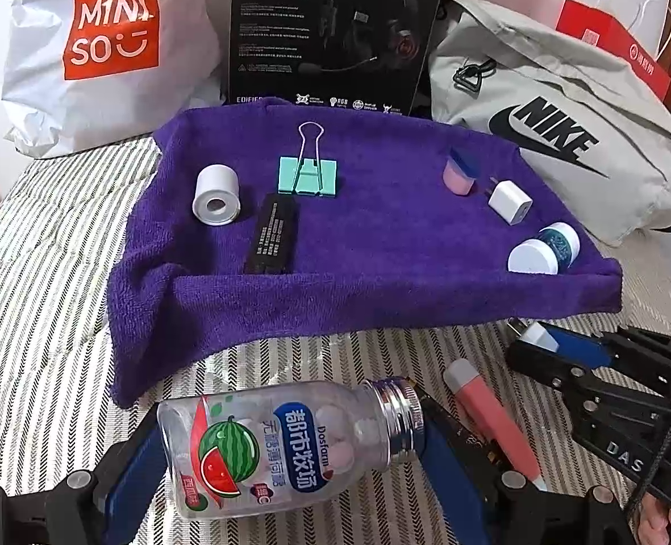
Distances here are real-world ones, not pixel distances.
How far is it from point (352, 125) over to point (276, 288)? 21.3 cm
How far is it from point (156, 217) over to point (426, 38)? 33.5 cm
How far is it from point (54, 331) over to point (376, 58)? 37.8 cm
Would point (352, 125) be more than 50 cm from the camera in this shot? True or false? false
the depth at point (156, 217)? 16.5 cm
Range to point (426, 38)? 31.1 cm
